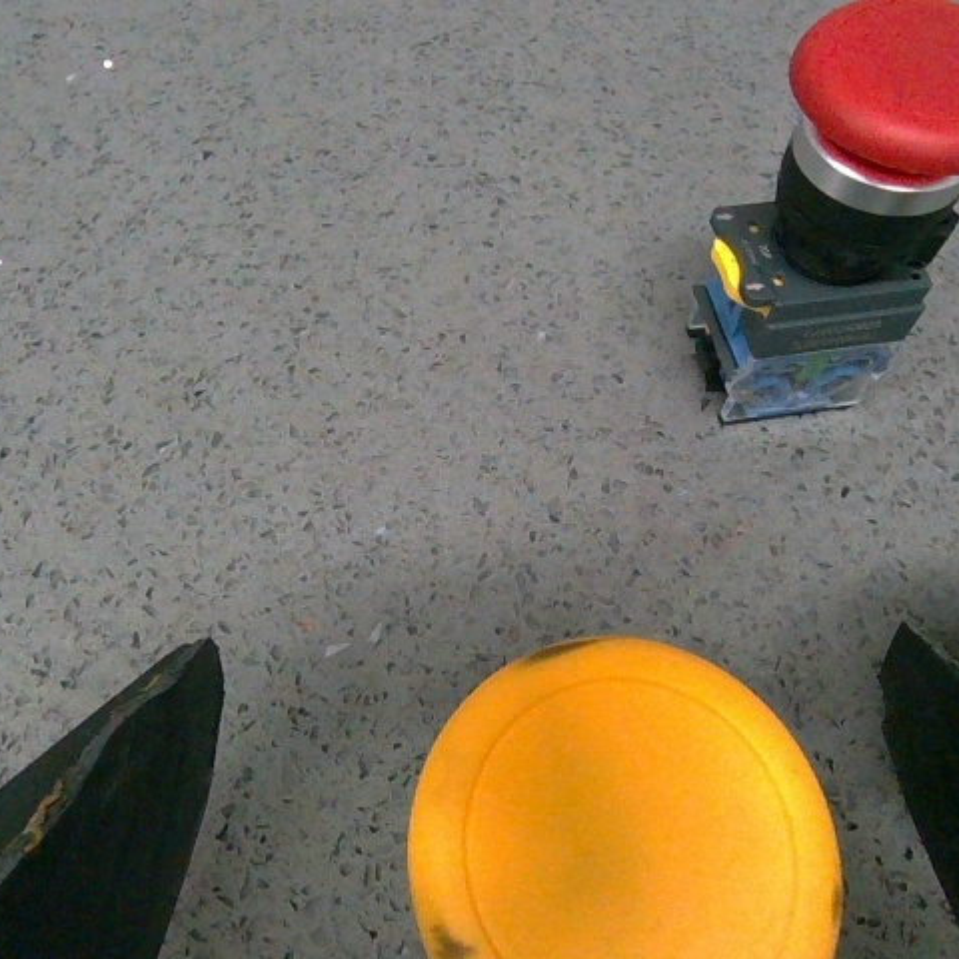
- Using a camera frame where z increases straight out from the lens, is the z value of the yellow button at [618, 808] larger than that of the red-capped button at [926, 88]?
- no
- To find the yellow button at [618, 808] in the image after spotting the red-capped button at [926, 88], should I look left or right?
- left
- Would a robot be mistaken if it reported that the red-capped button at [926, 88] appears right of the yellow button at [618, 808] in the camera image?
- no
